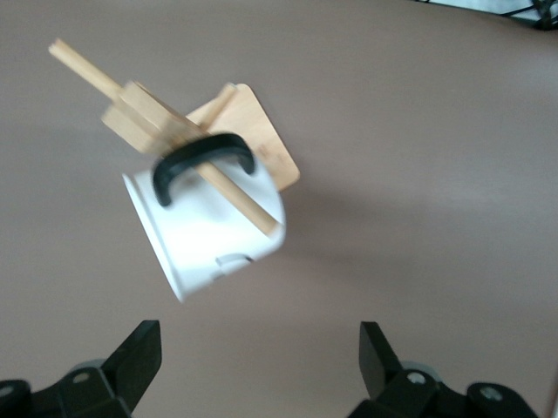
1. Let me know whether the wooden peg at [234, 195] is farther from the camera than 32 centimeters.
no
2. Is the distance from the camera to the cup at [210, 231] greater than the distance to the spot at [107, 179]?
no
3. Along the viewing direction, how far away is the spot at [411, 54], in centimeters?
49.2
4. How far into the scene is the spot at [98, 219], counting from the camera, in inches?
19.9
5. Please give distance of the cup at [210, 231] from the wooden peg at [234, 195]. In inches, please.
1.6
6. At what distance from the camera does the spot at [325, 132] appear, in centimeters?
50.0
